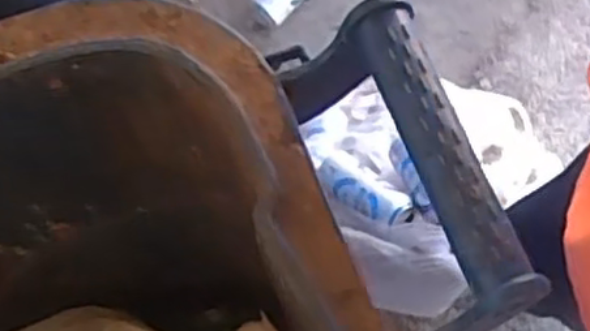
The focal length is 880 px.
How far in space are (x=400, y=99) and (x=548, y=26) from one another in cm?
115.6

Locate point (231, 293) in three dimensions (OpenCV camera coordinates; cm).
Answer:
(-5.2, 10.7, 73.9)

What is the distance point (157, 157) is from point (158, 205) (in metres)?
0.067

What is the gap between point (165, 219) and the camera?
62.0 cm

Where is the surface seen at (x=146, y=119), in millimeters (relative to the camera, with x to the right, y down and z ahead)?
(-81, -25, 496)

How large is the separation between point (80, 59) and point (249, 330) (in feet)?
1.137

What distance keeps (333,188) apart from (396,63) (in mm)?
883

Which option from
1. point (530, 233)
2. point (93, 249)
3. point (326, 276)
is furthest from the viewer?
point (530, 233)

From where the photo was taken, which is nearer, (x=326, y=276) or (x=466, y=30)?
(x=326, y=276)

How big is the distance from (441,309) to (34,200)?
2.351ft

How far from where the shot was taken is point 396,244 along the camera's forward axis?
1.189 meters

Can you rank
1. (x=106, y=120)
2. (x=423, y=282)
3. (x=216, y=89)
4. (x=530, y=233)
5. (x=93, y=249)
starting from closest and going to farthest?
(x=216, y=89), (x=106, y=120), (x=93, y=249), (x=530, y=233), (x=423, y=282)

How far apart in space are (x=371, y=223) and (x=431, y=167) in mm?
861

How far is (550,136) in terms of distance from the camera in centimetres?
138.2

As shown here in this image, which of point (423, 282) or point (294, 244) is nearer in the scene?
point (294, 244)

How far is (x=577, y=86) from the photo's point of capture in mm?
1400

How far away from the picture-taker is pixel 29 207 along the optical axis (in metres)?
0.567

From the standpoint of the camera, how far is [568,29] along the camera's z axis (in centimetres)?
144.5

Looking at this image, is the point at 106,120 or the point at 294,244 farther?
the point at 106,120

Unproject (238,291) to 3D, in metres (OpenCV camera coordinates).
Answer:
(-0.047, 0.104, 0.738)

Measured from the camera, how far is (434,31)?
58.30 inches

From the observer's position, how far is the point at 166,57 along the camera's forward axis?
1.409 ft

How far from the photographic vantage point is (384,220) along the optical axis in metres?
1.233
